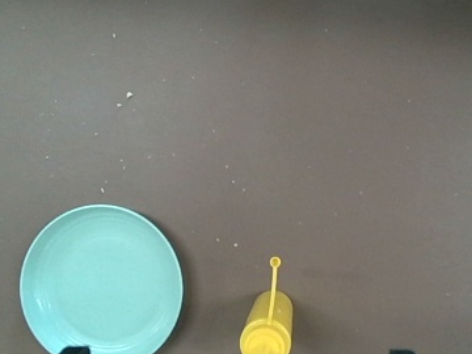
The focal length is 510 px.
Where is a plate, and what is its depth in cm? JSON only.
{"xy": [101, 275], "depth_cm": 61.9}
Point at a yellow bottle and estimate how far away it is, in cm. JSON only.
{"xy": [268, 332], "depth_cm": 46.7}
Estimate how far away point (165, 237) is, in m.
0.602
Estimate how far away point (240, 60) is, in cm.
62.5
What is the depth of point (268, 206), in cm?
61.9
